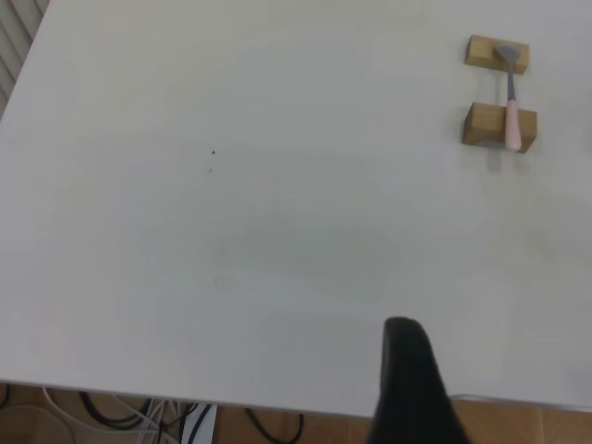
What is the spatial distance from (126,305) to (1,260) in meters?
0.12

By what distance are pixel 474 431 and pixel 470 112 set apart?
38.54 inches

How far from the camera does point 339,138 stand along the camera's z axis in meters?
0.56

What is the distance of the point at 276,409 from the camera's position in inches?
17.91

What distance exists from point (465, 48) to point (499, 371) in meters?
0.34

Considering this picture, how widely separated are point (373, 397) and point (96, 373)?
224 millimetres

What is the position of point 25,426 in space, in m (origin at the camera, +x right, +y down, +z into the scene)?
(-0.608, 0.436, 1.257)

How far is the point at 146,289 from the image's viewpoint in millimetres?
492

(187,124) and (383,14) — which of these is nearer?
(187,124)

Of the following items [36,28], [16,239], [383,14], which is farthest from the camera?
[36,28]

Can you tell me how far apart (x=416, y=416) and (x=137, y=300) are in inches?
17.03

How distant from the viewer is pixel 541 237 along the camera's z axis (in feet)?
1.70

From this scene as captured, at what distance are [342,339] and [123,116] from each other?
0.31m

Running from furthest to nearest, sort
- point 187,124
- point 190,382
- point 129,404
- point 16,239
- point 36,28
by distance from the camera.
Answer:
point 129,404 → point 36,28 → point 187,124 → point 16,239 → point 190,382

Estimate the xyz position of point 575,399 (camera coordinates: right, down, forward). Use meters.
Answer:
(0.219, 0.137, 0.459)

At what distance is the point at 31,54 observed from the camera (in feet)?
1.96

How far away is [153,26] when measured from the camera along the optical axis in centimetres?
61.7

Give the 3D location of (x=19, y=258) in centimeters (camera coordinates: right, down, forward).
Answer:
(-24.7, 2.6, 50.1)

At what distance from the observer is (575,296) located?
19.50 inches

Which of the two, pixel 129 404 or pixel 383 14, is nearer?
pixel 383 14

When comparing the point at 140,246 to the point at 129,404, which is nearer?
the point at 140,246

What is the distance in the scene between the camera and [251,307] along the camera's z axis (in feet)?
1.59

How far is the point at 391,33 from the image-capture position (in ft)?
2.03
